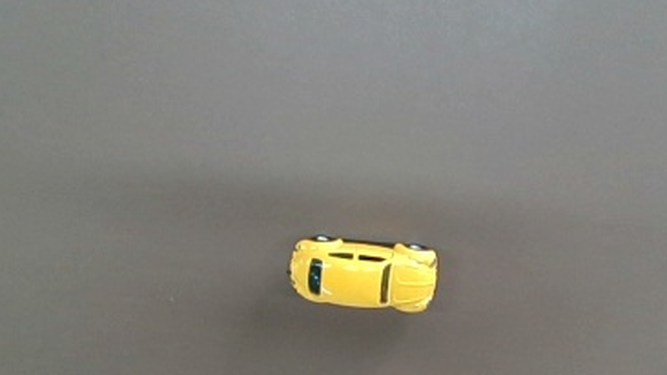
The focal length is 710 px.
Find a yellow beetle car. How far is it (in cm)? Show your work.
Location: (330, 270)
Edges: (290, 266), (435, 280)
Size in the image = √((435 - 290)² + (280 - 266)²) = 146 px
True size ≈ 10.5 cm
Depth = focal length × true size / size in the image = 710 × 10.5 / 146 = 51.1 cm
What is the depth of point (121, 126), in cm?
52.0
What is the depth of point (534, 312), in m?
0.53
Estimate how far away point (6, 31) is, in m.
0.51
